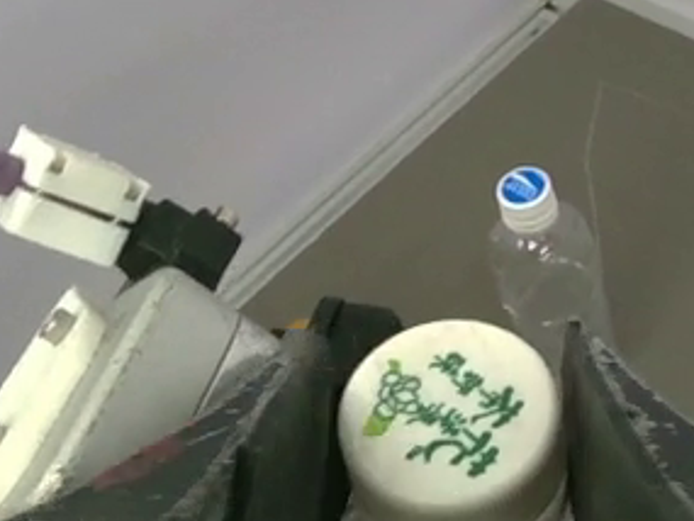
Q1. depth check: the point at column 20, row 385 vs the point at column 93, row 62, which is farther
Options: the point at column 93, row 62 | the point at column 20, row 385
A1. the point at column 93, row 62

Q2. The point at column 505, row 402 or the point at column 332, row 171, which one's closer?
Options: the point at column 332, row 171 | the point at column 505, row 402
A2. the point at column 505, row 402

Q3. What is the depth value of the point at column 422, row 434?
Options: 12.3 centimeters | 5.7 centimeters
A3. 12.3 centimeters

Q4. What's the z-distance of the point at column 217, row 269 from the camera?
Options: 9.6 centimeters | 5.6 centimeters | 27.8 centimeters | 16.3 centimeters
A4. 16.3 centimeters

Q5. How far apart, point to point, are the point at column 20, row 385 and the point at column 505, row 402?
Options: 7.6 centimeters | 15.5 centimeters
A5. 7.6 centimeters

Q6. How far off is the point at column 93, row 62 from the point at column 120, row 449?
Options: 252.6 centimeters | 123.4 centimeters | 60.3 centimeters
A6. 60.3 centimeters

